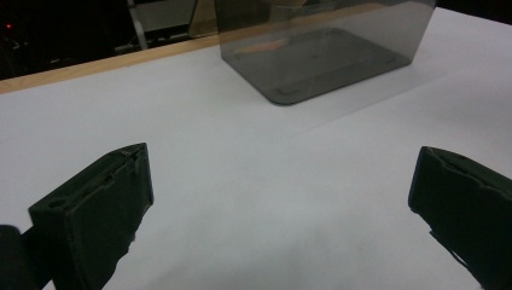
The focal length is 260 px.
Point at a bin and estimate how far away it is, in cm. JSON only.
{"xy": [326, 54], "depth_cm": 26.3}
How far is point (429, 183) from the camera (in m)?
0.074
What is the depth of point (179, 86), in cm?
31.9
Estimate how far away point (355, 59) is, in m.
0.288
